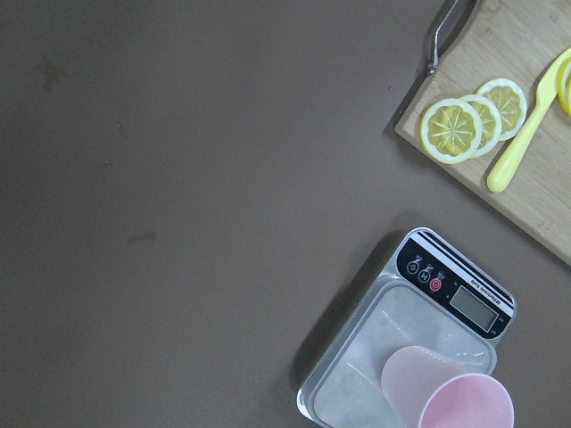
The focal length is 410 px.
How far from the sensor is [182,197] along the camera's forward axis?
355mm

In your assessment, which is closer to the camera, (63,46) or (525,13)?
(63,46)

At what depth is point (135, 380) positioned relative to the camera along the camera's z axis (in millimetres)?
359

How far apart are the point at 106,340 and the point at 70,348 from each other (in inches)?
1.13

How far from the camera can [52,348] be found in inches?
13.50

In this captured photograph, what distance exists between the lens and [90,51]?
13.04 inches

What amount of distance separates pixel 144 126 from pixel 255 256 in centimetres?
14.5

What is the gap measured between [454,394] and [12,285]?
37.1cm

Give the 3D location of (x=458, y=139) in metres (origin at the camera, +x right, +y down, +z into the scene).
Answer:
(0.157, -0.070, 0.378)

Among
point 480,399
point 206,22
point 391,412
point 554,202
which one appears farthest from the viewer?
point 554,202

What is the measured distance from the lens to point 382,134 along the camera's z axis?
0.39 meters

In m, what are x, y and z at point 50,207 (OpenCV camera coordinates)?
(-0.190, -0.007, 0.334)

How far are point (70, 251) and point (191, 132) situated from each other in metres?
0.14

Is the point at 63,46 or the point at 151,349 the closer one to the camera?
the point at 63,46

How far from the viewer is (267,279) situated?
377 mm

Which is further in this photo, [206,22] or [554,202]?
[554,202]

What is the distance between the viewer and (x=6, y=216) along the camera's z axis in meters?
0.33

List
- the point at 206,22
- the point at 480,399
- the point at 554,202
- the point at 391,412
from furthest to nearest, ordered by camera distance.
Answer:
1. the point at 554,202
2. the point at 391,412
3. the point at 206,22
4. the point at 480,399

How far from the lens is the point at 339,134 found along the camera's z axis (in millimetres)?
380

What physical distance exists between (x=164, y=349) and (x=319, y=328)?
0.14 m

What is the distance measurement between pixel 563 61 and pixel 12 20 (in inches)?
19.09

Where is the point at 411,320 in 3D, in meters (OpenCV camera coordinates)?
(0.112, 0.093, 0.371)

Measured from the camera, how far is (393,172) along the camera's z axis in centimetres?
39.4
